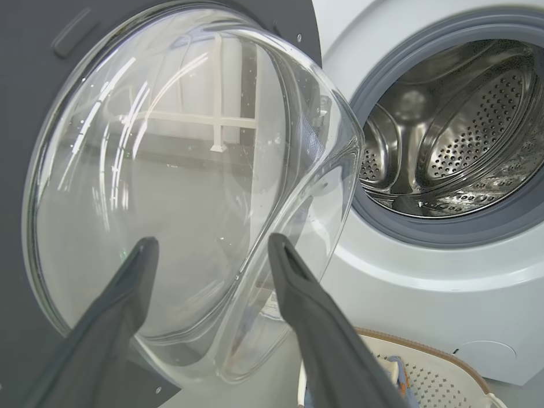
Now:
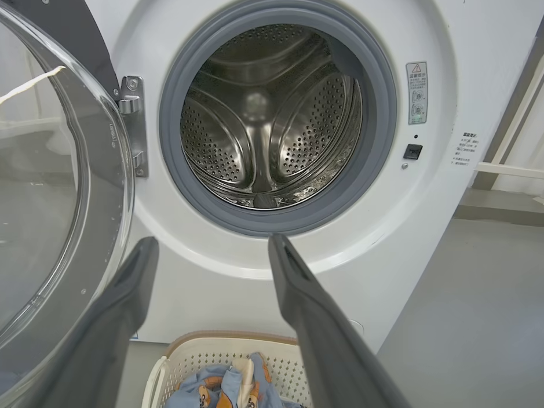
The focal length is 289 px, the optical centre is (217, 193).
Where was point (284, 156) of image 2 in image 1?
[435, 157]
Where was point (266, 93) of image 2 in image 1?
[426, 91]
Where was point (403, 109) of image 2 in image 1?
out of view
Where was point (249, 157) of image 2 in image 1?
[394, 157]
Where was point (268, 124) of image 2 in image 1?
[423, 124]
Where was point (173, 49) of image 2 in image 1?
[371, 63]
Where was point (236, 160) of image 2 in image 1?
[377, 159]
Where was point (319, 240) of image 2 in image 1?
[492, 255]
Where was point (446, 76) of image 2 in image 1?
out of view
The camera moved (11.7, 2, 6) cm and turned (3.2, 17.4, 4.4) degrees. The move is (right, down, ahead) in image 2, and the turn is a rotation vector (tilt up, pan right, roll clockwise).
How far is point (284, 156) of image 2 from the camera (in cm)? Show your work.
Same point in image 1: (435, 157)
Lens distortion: too large to triangulate
Depth by eye ≈ 71.9 cm
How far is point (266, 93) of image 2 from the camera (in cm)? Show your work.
Same point in image 1: (426, 91)
Lens distortion: too large to triangulate
Depth by eye ≈ 65.1 cm
